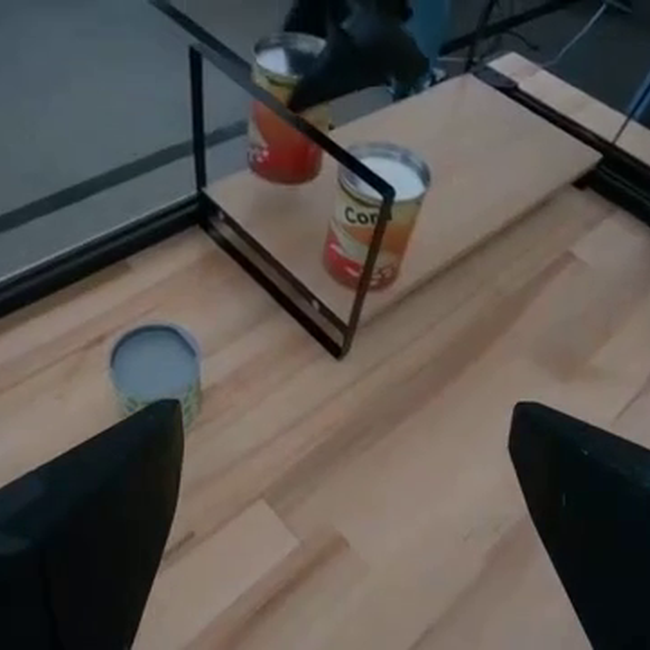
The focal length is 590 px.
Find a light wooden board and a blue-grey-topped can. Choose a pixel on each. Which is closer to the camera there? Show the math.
Light wooden board: at (502, 159), depth ≈ 62.9 cm
Blue-grey-topped can: at (152, 363), depth ≈ 41.4 cm
Compare the depths: 41.4 < 62.9
Answer: blue-grey-topped can
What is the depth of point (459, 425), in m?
0.473
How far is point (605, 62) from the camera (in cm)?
283.6
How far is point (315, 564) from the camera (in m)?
0.395
